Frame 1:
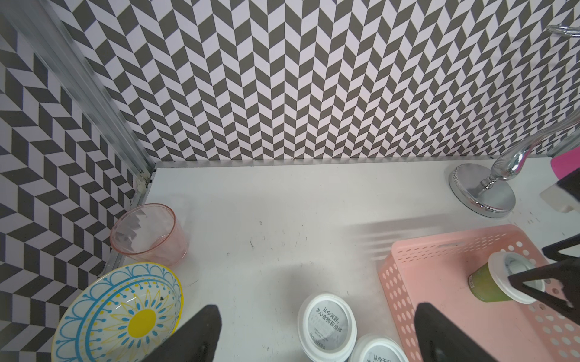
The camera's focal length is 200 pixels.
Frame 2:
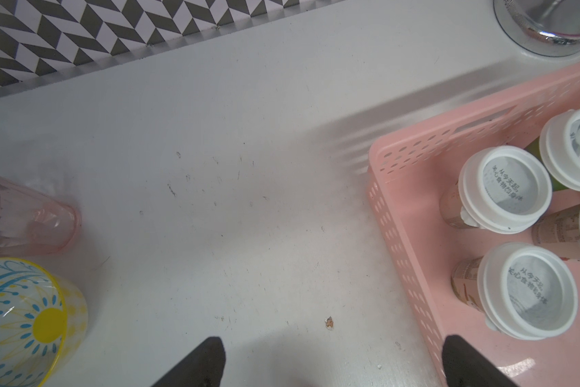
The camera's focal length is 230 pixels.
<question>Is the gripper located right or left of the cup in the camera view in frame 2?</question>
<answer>left</answer>
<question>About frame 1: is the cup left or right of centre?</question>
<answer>left</answer>
